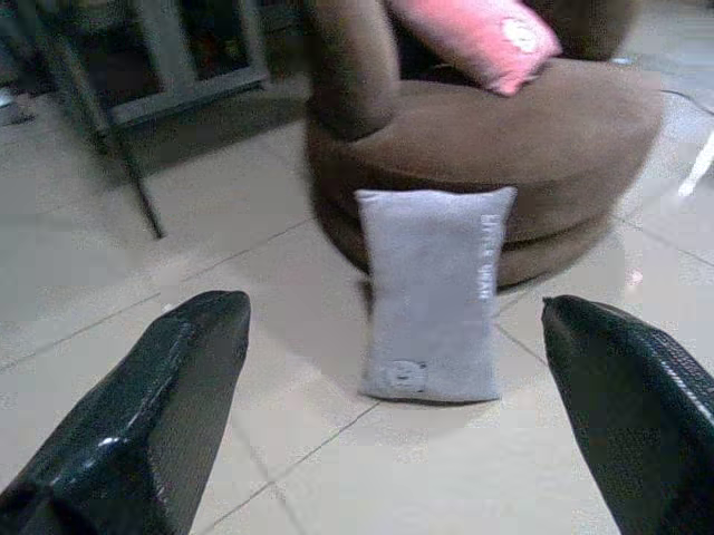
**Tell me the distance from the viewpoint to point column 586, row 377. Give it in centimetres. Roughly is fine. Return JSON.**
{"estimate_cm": 9}

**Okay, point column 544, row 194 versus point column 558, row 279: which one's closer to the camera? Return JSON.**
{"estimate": "point column 544, row 194"}

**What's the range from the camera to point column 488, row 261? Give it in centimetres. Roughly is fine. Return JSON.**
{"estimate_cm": 79}

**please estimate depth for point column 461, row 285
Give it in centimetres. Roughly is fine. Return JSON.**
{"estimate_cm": 78}

